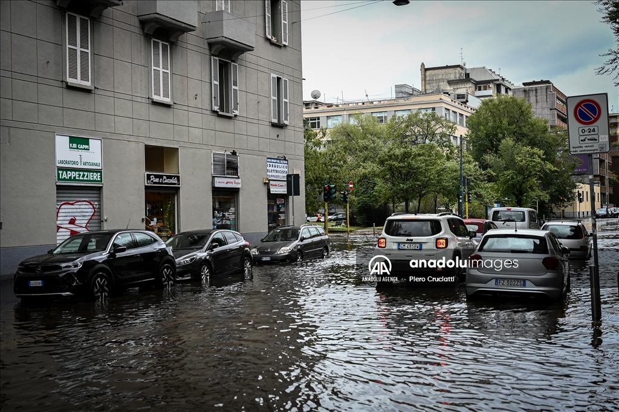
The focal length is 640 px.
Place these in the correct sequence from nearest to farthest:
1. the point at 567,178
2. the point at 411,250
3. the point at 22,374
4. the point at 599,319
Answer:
the point at 22,374
the point at 599,319
the point at 411,250
the point at 567,178

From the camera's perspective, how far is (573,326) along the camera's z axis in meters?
10.0

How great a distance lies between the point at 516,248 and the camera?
12438 millimetres

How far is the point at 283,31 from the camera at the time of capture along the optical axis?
34.1 meters

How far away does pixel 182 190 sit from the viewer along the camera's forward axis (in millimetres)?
26562

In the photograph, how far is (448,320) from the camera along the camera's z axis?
10805mm

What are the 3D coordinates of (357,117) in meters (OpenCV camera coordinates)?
(5.95, -11.01, 79.38)

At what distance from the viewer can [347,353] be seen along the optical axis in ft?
27.3

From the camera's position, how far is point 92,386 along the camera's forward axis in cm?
682

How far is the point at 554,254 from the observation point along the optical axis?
12227 mm

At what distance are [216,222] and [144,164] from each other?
18.4 feet

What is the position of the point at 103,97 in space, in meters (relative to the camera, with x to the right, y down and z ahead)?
(-7.29, -3.86, 22.70)

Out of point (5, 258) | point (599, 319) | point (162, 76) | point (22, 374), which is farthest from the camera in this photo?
point (162, 76)

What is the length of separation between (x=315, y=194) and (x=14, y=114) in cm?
2834

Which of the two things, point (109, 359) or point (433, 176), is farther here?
point (433, 176)

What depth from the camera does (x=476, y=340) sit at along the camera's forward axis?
9.05 m

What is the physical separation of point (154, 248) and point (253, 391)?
10509 mm

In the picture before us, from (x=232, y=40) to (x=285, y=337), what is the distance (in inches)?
841

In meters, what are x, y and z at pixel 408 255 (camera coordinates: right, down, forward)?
(2.35, 1.18, 15.23)

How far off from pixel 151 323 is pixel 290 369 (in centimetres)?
429

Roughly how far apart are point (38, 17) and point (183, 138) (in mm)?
7729

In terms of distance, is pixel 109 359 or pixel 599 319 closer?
pixel 109 359

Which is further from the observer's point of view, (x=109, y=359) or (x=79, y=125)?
(x=79, y=125)
